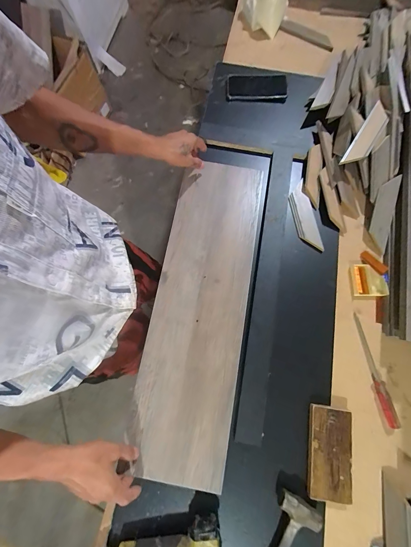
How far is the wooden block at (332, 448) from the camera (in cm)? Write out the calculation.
Edges: (329, 406), (329, 502)
Actual size ≈ 17.9 cm
Size in pixels = 502 - 406 = 96 px
Focal length ≈ 240 px
Distance = focal length × actual size / size in pixels = 240 × 17.9 / 96 = 44.8 cm
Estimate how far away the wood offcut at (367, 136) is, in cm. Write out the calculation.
Edges: (379, 100), (340, 164)
Actual size ≈ 17.2 cm
Size in pixels = √((379 - 340)² + (164 - 100)²) = 75 px
Distance = focal length × actual size / size in pixels = 240 × 17.2 / 75 = 55.0 cm
